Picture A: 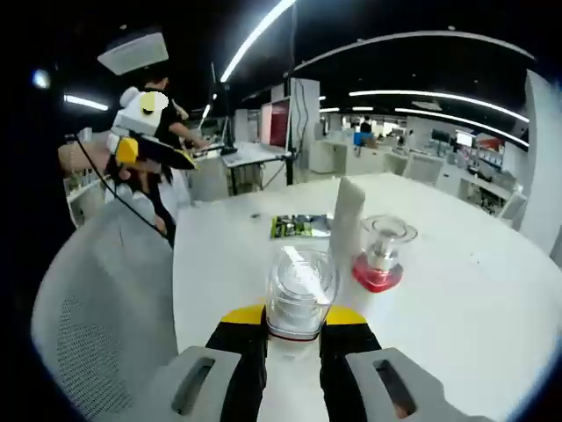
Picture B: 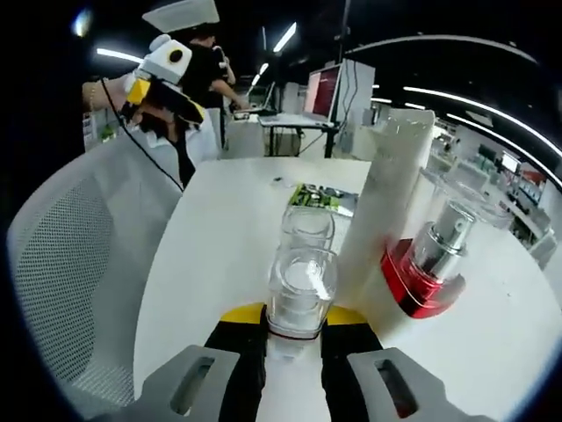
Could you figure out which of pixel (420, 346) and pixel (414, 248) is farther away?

pixel (420, 346)

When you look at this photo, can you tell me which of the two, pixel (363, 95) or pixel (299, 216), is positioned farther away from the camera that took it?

pixel (363, 95)

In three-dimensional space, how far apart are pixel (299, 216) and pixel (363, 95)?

about 201 in

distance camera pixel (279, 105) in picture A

about 28 in

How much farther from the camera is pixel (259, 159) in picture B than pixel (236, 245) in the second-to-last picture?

8 in

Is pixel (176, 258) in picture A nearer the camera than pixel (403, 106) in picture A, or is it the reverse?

pixel (176, 258) in picture A

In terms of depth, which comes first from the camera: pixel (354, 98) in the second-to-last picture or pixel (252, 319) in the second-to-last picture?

pixel (252, 319) in the second-to-last picture

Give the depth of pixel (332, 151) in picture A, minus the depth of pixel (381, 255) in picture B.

145 in

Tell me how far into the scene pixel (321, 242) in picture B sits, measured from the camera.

about 3 in

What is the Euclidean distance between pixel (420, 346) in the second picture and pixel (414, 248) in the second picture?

about 7 in

